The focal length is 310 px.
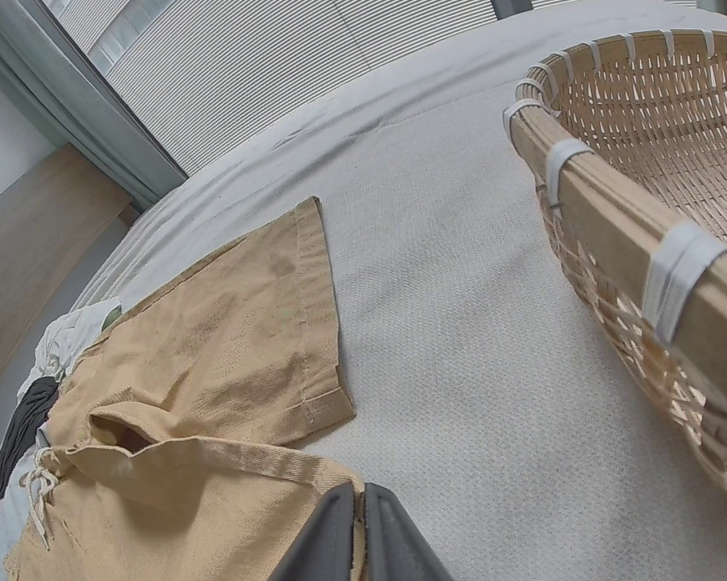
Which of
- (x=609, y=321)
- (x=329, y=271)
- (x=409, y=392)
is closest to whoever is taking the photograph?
(x=609, y=321)

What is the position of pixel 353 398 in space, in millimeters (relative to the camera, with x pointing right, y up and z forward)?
(-5, -50, 141)

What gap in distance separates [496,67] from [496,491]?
0.49 meters

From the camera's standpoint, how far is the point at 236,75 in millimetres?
979

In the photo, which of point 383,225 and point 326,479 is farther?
point 383,225

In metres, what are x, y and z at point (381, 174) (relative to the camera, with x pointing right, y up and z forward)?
(0.016, 0.106, 0.283)

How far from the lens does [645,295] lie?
38 millimetres

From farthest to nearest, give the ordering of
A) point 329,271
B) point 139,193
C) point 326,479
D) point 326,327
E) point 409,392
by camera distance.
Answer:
point 139,193
point 329,271
point 326,327
point 409,392
point 326,479

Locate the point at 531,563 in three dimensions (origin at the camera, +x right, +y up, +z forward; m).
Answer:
(0.051, -0.079, 0.066)

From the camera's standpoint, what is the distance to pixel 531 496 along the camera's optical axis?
0.08 metres

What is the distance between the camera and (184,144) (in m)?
1.14

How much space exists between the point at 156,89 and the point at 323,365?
1.42 m

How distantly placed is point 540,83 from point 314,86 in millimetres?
1135

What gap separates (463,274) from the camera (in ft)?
0.52

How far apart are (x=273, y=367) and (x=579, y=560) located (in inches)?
6.06

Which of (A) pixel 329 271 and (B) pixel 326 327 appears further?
(A) pixel 329 271

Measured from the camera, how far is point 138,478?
0.394 ft

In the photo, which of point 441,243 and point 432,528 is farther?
point 441,243

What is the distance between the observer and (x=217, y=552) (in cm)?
9.9

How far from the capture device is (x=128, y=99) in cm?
99.8

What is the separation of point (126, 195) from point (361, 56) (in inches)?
43.67

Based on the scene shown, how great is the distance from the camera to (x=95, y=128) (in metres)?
0.91

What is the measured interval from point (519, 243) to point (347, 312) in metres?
0.10
